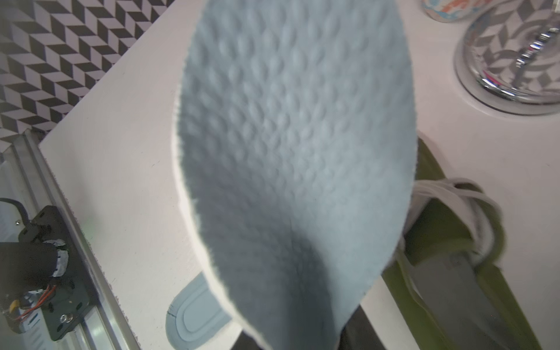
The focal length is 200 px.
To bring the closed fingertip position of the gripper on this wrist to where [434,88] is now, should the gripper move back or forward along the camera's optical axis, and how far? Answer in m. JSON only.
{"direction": "forward", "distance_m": 0.162}

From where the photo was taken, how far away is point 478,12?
0.262 metres

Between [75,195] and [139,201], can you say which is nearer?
[139,201]

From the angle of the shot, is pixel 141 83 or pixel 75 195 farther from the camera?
pixel 141 83

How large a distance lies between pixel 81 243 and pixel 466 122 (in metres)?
0.567

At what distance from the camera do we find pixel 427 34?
11.05 inches

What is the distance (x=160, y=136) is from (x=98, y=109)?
0.181 m

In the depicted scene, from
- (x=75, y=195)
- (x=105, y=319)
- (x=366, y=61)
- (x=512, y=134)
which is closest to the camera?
(x=366, y=61)

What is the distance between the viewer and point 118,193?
1.046 ft

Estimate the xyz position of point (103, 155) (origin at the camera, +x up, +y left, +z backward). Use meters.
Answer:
(0.041, 0.330, -0.350)

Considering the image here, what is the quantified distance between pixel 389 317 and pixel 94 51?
2.204 feet

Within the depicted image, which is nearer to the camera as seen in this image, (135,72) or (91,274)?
(91,274)

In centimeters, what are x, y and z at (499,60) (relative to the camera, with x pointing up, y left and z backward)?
(13.0, -24.5, -22.6)

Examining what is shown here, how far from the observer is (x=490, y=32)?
23.8 centimetres

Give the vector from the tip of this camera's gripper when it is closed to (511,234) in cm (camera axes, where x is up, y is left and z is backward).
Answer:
(-0.1, -22.3, -10.5)

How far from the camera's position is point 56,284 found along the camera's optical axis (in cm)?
28.6

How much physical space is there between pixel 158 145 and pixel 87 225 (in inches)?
6.39

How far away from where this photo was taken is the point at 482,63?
0.232m

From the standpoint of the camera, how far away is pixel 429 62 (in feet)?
0.882

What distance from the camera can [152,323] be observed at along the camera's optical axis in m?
0.250

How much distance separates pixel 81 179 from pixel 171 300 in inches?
10.87

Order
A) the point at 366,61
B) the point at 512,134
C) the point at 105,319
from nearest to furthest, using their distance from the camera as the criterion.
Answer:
the point at 366,61
the point at 512,134
the point at 105,319

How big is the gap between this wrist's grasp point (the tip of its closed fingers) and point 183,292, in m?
0.225

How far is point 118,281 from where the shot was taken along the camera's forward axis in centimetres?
27.5

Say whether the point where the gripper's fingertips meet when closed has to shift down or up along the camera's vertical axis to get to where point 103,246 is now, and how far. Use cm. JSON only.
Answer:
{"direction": "down", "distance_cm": 4.2}

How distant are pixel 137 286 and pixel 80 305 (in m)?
0.086

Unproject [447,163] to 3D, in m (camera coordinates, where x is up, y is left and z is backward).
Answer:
(0.019, -0.186, -0.230)
